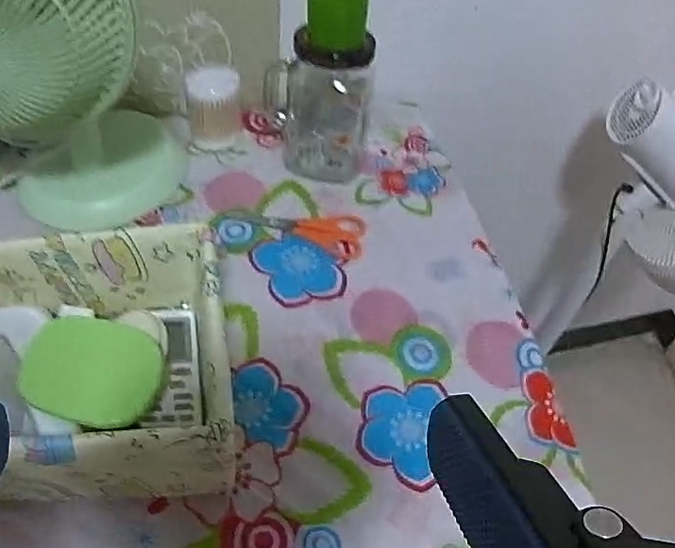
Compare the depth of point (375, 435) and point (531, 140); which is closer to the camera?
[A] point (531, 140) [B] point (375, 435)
[B] point (375, 435)
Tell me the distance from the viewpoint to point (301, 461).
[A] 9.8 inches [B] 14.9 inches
[B] 14.9 inches
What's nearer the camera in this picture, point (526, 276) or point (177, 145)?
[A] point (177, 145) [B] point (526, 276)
[A] point (177, 145)
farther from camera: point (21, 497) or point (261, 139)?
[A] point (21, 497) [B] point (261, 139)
[B] point (261, 139)
